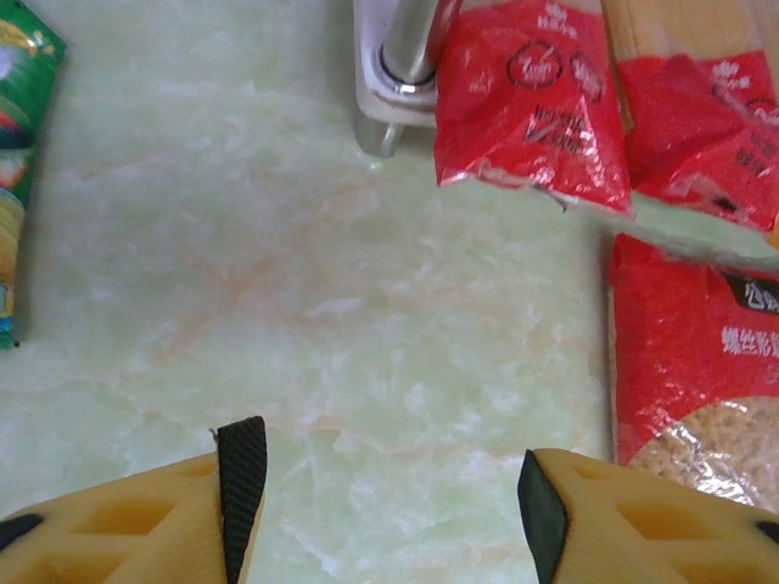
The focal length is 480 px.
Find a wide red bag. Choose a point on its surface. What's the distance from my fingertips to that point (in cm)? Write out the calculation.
Where the fingertips would meet: at (394, 441), depth ≈ 9.5 cm
Wide red bag: at (528, 110), depth ≈ 17.4 cm
Forward = object depth - fingertip depth = 17.4 - 9.5 = 7.9 cm
Right of the fingertips ≈ 5.0 cm
Down from the fingertips ≈ -9.6 cm
Straight-line distance = sqrt(forward^2 + right^2 + down^2) = sqrt(7.9^2 + 5.0^2 + (-9.6)^2) = 13.4 cm
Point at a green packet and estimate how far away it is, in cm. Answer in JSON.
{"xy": [31, 49], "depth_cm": 22.5}
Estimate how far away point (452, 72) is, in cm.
19.3
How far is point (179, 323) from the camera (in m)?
0.226
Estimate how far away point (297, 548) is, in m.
0.215
